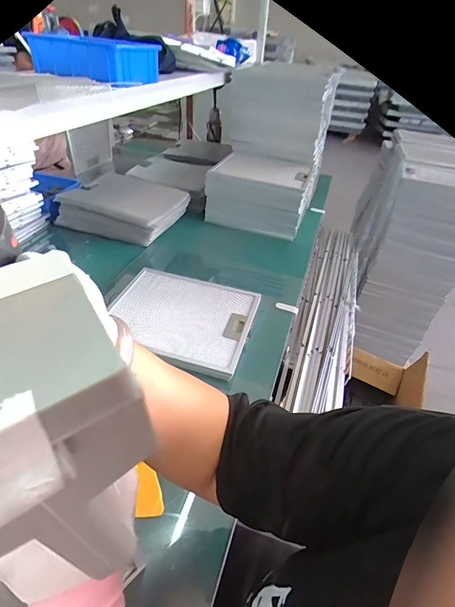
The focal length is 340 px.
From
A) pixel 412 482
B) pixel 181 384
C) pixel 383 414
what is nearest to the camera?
pixel 412 482

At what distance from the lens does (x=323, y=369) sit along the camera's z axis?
98.1 cm

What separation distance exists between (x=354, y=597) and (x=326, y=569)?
0.03 meters

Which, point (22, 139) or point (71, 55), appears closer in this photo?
point (71, 55)

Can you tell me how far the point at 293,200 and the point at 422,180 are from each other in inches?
20.24

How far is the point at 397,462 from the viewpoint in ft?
0.79

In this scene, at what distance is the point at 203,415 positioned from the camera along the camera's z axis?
31.5cm

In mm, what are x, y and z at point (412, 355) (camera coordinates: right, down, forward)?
(855, 239, 1570)

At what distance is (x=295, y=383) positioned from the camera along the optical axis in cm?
98.7

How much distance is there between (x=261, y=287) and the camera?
1.40m

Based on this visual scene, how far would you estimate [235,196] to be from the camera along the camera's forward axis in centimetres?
116.0

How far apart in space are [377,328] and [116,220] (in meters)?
1.23

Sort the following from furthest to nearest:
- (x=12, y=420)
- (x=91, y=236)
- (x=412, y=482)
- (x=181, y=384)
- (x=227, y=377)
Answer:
1. (x=91, y=236)
2. (x=227, y=377)
3. (x=181, y=384)
4. (x=412, y=482)
5. (x=12, y=420)

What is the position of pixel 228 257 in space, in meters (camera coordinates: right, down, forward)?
(0.003, -0.170, 1.264)

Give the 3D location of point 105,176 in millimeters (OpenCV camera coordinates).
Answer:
(-434, -451, 1210)

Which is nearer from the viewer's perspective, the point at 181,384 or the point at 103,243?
the point at 181,384

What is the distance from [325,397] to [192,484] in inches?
27.97

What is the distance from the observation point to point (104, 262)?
1.18 metres

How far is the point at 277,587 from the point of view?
27.5cm

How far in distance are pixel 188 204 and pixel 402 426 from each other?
3.585 feet

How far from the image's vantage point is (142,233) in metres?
1.05

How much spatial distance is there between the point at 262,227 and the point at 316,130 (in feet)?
1.33

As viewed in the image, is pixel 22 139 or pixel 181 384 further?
pixel 22 139
